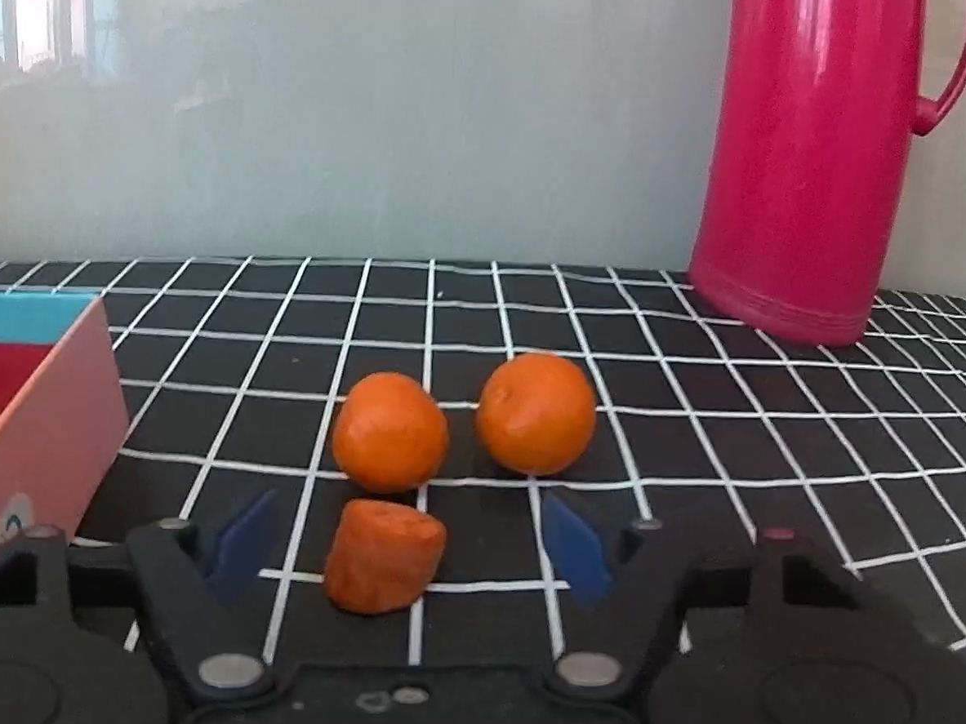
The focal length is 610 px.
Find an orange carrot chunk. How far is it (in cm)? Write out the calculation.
Pixel: (388, 547)
Endpoints: (332, 544), (432, 576)
Apparent span = sqrt((432 - 332)**2 + (576 - 544)**2) = 105 px
Actual span ~ 2.9 cm
Depth = focal length * actual span / apparent span = 610 * 2.9 / 105 = 16.8 cm
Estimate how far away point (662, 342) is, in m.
0.304
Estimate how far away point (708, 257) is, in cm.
35.1
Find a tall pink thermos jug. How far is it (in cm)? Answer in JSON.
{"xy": [824, 108], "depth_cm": 25.9}
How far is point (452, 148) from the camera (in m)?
0.384
